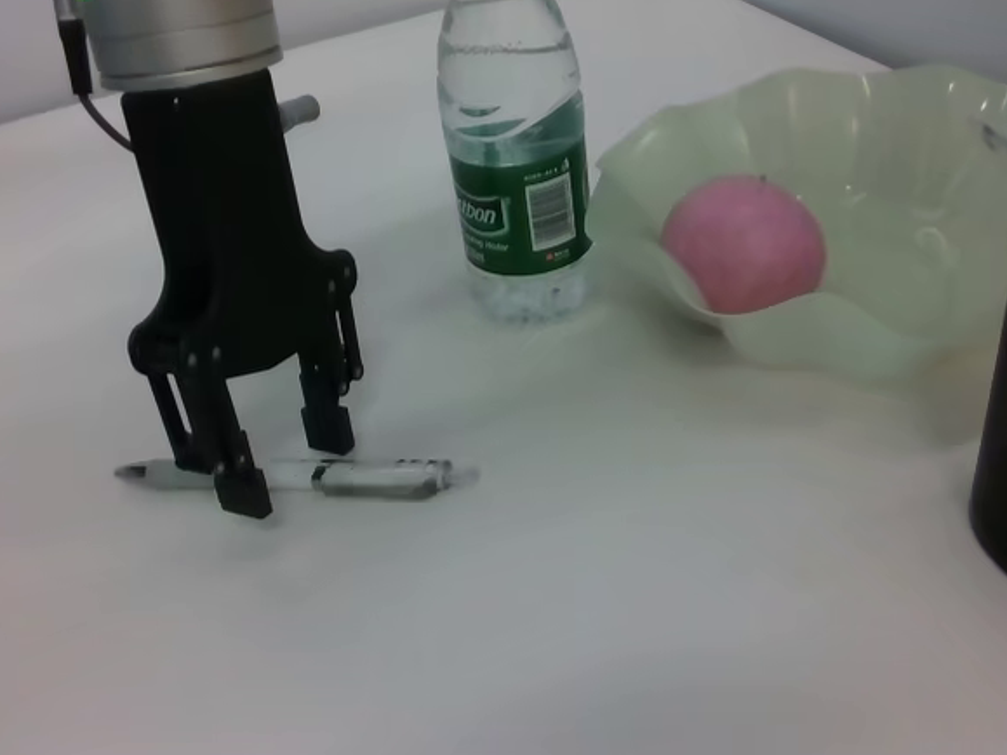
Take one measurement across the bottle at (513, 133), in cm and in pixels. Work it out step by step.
True span ≈ 5.6 cm
Opposite edges: (447, 141), (582, 125)
Apparent span = √((582 - 447)² + (141 - 125)²) = 136 px
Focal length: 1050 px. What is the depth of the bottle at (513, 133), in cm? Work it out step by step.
Depth = focal length · true span / apparent span = 1050 · 5.6 / 136 = 43.2 cm
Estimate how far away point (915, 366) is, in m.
0.410
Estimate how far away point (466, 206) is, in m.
0.454
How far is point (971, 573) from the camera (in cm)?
33.5
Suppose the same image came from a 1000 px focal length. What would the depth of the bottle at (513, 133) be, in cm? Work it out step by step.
Depth = focal length · true span / apparent span = 1000 · 5.6 / 136 = 41.2 cm
